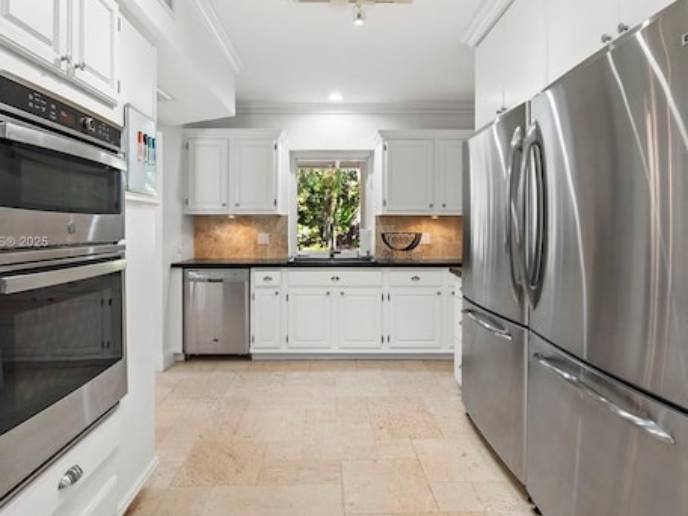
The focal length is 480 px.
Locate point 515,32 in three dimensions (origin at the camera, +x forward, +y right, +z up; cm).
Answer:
(253, 91, 121)

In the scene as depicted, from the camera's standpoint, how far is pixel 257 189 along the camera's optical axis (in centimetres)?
488

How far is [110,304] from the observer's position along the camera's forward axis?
178 centimetres

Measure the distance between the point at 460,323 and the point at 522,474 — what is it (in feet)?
4.46

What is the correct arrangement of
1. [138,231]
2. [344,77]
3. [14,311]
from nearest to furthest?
[14,311] < [138,231] < [344,77]

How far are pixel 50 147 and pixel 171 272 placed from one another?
339cm

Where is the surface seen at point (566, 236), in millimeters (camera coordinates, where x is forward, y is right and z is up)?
(1745, 807, 81)

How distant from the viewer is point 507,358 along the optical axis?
2370 millimetres

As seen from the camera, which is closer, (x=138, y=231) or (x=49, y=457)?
(x=49, y=457)

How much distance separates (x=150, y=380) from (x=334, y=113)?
12.4 ft

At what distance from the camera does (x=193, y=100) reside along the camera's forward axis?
359 centimetres

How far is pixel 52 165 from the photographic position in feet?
4.51

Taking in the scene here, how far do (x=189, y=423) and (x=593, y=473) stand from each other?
8.03 feet

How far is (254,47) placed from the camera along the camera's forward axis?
3.57 m

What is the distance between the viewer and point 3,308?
120 cm

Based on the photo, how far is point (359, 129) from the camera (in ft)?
17.5

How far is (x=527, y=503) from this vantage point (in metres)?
2.23

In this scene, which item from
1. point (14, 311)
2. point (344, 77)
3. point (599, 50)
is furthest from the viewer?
point (344, 77)

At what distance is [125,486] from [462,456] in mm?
1717

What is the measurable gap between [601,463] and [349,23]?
2845 mm

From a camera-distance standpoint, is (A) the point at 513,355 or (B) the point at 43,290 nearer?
(B) the point at 43,290

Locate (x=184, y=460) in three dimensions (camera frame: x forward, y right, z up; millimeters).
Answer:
(2633, -872, -1105)

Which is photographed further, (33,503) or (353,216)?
(353,216)
